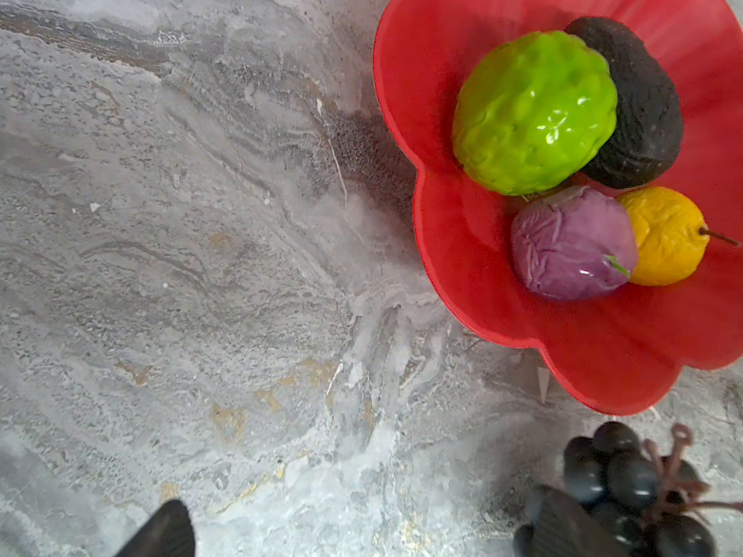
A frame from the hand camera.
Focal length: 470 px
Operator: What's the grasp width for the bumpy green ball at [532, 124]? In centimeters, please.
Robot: ~6.4 cm
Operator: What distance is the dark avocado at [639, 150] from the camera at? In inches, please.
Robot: ~9.2 in
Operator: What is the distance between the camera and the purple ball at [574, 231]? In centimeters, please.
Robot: ~21.3 cm
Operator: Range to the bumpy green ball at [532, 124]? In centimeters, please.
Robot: ~19.6 cm
